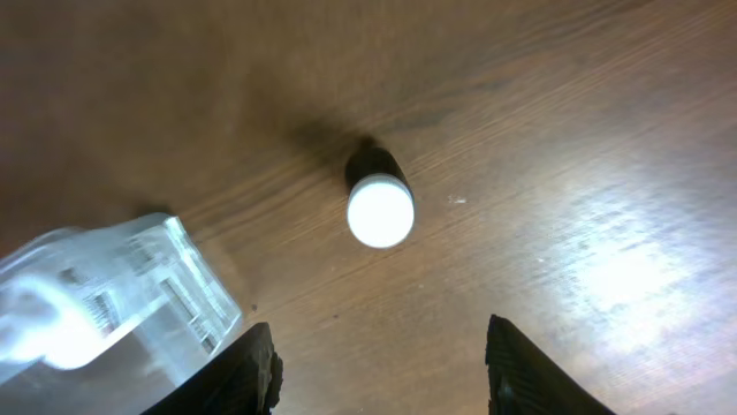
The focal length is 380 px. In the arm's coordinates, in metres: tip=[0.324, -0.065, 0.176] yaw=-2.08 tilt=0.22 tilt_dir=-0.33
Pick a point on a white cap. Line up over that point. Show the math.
White cap: at (380, 201)
Where the gripper would land: (372, 246)
Error right in the picture ~ 0.003 m
Error up in the picture ~ 0.021 m
Picture right, in the arm's axes = (cos(yaw), sin(yaw)) = (cos(-2.08), sin(-2.08)) = (-0.487, -0.873)
Picture up, in the arm's axes = (-sin(yaw), cos(yaw)) = (0.873, -0.487)
Move = error right * picture right + error up * picture up = 0.003 * (-0.487, -0.873) + 0.021 * (0.873, -0.487) = (0.017, -0.013) m
New position = tip + move = (0.324, -0.065) + (0.017, -0.013) = (0.341, -0.078) m
Distance to move = sqrt(0.017**2 + (-0.013)**2) = 0.021 m
Lined up already (within 0.02 m)? 0.021 >= 0.02, so no
